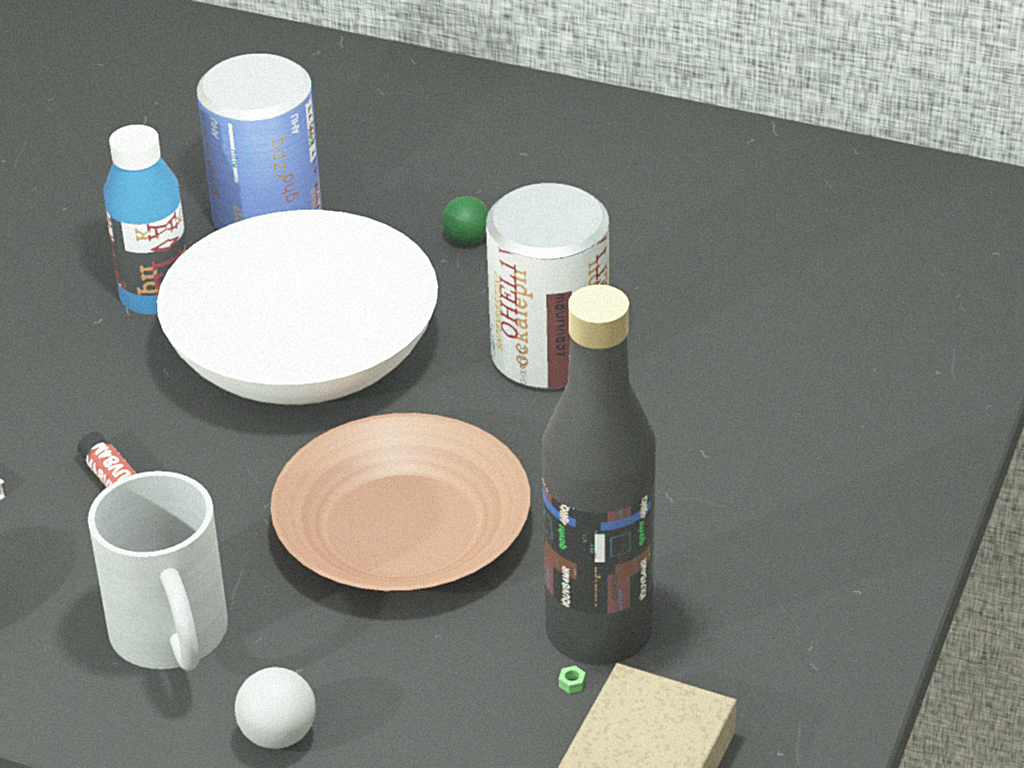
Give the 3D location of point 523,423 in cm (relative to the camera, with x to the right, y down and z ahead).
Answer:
(0.7, 2.4, 157.0)

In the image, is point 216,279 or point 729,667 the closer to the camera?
point 729,667

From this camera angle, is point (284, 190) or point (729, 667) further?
point (284, 190)

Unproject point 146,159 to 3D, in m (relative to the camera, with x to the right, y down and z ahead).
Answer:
(-0.227, -0.140, 1.595)

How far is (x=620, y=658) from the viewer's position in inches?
55.70

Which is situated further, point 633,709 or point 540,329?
point 540,329

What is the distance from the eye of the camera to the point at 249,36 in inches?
75.19

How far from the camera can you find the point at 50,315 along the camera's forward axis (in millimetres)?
1662

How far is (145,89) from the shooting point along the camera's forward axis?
6.099 ft

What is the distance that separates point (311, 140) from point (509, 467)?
0.302 meters

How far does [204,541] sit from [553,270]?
0.932ft

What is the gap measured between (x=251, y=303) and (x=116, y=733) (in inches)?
14.19

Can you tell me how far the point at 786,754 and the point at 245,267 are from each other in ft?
1.671

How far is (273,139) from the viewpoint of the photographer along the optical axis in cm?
165.3

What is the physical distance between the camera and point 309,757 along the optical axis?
1368 mm

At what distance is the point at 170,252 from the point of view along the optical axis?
64.40 inches

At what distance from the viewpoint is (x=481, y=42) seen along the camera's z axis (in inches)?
73.68

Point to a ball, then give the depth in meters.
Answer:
(275,708), 1.346 meters
